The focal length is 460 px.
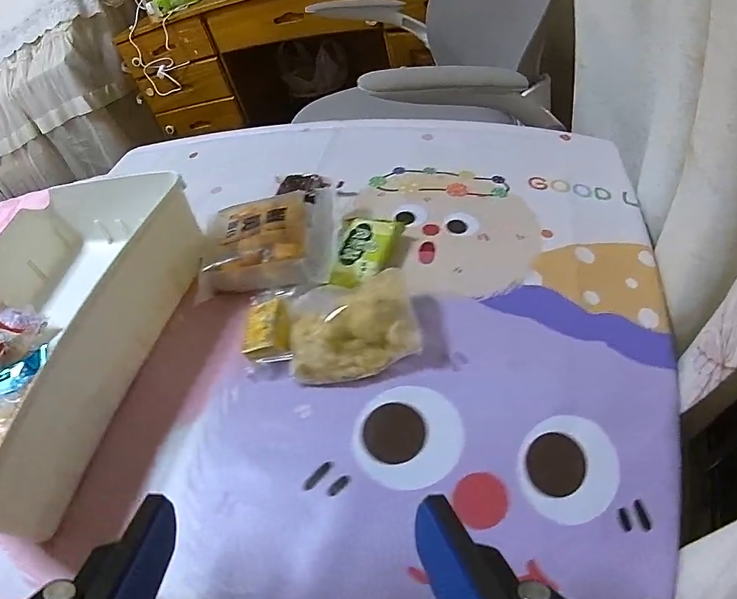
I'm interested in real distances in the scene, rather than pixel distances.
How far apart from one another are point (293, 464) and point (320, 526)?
1.72 inches

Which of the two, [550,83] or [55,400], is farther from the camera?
[550,83]

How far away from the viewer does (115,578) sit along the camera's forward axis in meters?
0.066

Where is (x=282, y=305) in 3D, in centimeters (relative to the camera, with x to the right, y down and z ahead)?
(-6.1, 0.4, 32.0)

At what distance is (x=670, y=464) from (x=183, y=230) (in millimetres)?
398

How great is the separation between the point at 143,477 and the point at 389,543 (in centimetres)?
17.4

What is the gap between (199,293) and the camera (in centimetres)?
34.3

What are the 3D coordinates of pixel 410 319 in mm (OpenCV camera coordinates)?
(28, 12, 293)

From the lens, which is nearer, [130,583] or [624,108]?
[130,583]

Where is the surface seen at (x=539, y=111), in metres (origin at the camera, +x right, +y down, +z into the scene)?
(0.269, -0.298, 0.625)

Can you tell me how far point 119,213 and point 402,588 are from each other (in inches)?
16.49

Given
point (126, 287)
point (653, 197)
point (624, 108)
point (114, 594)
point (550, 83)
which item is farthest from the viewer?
point (550, 83)

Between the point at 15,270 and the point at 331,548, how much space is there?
0.451 metres

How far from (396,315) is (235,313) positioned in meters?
0.135

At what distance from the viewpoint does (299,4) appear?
1.051 metres

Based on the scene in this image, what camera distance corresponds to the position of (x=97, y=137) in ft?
4.375

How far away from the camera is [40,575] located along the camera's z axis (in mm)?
219

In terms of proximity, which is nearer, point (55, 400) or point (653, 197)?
point (55, 400)

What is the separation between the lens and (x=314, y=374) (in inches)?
11.44

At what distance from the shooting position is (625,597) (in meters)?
0.182

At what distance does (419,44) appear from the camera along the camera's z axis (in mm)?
1097

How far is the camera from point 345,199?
421 mm

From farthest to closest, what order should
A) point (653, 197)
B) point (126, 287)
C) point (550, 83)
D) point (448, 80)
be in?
point (550, 83), point (448, 80), point (653, 197), point (126, 287)
